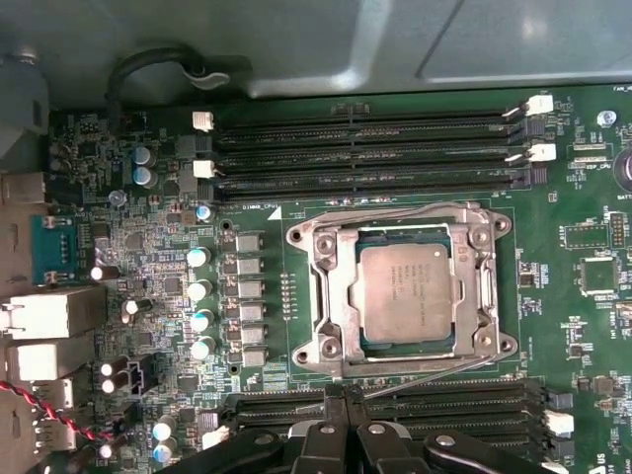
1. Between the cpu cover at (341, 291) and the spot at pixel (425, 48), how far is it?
0.102 m.
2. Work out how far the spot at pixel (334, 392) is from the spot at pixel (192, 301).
0.080 m.
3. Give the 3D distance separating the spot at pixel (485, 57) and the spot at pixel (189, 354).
0.179 m.
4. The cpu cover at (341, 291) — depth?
0.173 m.
